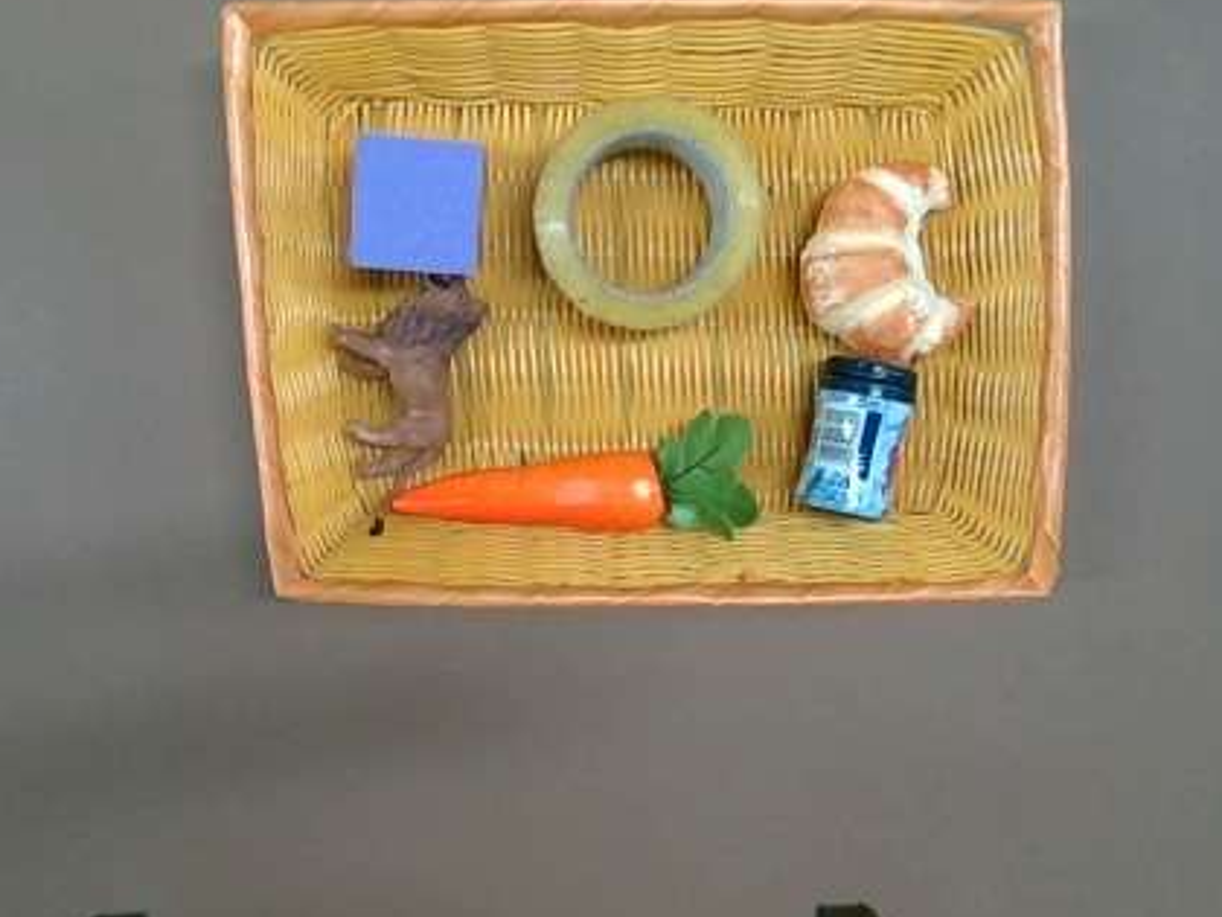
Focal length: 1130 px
To push the tape seen at (656, 120) toward the purple cube seen at (417, 205), should I put my hand on the right or left side of the tape seen at (656, 120), as seen from the camera?
a) right b) left
a) right
Suppose the image is rotated so its right edge becomes the top edge. Would the tape seen at (656, 120) be above or below the purple cube seen at (417, 205)?
a) below b) above
b) above
With pixel x increasing to the right, is the image centre's x minus the basket seen at (830, 88)'s x-coordinate negative or positive?
a) positive b) negative
b) negative
